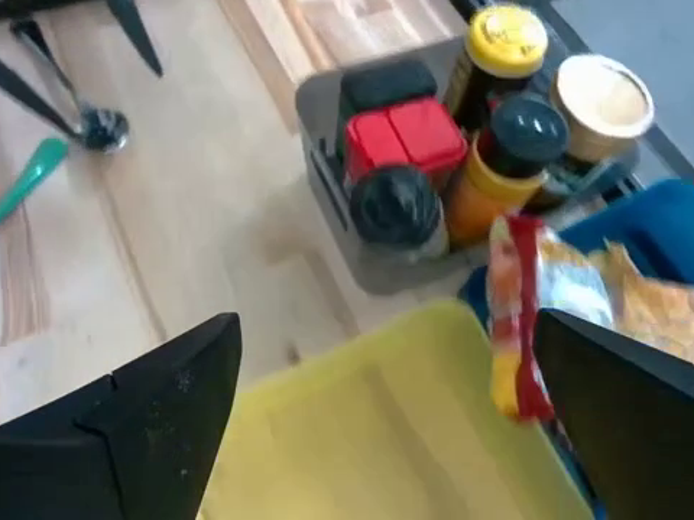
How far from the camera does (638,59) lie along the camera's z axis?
1.637 metres

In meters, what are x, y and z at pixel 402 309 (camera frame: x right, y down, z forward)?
(0.038, 0.034, 0.325)

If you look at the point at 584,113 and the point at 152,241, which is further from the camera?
the point at 152,241

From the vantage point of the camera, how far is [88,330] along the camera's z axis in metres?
0.304

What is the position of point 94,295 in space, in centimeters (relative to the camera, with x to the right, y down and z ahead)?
(-16.6, 2.3, 31.3)

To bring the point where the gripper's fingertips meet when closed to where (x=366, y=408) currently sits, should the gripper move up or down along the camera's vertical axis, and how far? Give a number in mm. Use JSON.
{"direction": "down", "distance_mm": 75}

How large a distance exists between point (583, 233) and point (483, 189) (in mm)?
80

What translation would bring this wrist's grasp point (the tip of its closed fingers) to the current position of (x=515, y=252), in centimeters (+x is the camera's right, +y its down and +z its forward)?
(7.1, -2.3, 12.4)

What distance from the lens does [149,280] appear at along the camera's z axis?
319mm

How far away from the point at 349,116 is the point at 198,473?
0.241 m

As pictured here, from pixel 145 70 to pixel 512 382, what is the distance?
0.367 meters

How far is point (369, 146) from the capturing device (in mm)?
273

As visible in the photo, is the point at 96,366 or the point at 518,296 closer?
the point at 518,296

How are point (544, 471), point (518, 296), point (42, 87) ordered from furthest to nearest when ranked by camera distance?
point (42, 87) → point (544, 471) → point (518, 296)

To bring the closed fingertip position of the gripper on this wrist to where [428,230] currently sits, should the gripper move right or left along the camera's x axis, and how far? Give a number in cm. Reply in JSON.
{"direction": "right", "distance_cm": 2.9}

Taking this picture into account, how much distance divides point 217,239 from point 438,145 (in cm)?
16.5

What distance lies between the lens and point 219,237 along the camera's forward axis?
33.6cm

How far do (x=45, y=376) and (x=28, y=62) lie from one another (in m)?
0.258

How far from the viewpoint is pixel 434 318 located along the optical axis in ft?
1.063

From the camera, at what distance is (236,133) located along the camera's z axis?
37.3 cm

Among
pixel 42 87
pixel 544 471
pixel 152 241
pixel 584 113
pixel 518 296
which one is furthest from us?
pixel 42 87

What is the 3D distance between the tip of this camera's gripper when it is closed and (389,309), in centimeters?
21.7

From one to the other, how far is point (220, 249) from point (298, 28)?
0.224 metres

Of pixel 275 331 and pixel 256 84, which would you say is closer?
pixel 275 331

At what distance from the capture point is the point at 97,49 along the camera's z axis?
0.394 metres

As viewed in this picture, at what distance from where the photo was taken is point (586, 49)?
5.358 ft

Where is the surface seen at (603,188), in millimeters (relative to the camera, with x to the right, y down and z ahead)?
(165, -46, 301)
